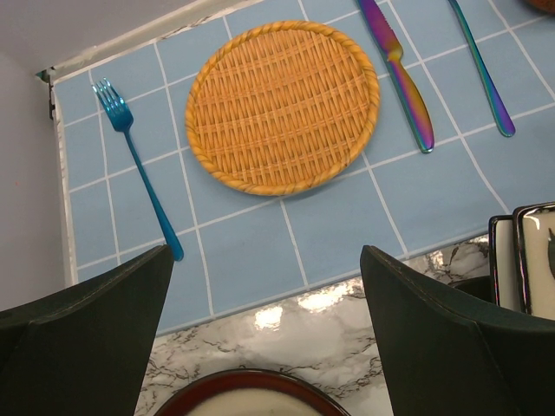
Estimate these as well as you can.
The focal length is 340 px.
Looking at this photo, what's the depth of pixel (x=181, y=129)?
roughly 34.4 centimeters
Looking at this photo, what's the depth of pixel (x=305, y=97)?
roughly 31.6 centimeters
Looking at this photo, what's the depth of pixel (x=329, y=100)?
roughly 30.8 centimeters
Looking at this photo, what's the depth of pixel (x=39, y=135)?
roughly 39.6 centimeters
